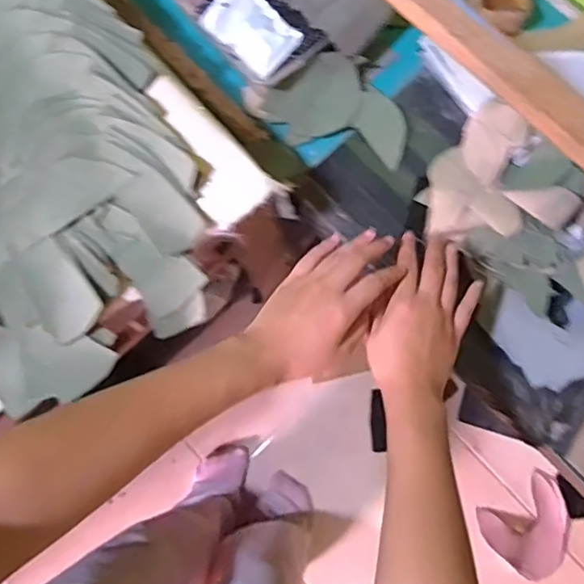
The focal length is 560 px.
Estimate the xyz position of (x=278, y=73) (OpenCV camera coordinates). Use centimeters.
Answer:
(-1.5, -24.7, 60.1)

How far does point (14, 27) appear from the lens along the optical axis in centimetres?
52.5

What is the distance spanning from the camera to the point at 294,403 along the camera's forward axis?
49.32 inches

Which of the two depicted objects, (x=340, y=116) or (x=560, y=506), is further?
(x=560, y=506)

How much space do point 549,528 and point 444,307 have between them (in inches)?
36.25

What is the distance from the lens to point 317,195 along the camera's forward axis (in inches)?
24.87

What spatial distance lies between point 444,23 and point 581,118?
124mm

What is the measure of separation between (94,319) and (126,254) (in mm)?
60

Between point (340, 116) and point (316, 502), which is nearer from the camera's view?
point (340, 116)

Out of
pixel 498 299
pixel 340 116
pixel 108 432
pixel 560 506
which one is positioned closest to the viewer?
pixel 108 432

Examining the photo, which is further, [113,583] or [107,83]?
[113,583]

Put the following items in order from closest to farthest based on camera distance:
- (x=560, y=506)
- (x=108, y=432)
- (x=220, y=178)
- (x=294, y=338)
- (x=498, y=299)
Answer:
(x=108, y=432) → (x=294, y=338) → (x=220, y=178) → (x=498, y=299) → (x=560, y=506)

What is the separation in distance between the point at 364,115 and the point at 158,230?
28.5cm

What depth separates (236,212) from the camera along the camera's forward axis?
0.507 m

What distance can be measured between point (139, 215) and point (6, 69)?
193 millimetres

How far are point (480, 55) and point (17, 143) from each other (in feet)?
1.347

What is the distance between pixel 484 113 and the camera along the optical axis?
59.4cm

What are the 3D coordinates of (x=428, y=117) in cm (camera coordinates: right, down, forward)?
(17.2, -22.0, 66.3)

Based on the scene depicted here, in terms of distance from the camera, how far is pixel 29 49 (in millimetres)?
521

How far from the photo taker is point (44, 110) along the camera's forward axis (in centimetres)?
51.4

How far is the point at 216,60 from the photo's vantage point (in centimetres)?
66.9

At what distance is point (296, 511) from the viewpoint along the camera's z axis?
1.175 meters

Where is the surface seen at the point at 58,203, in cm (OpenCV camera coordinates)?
(-20.4, -8.2, 50.4)
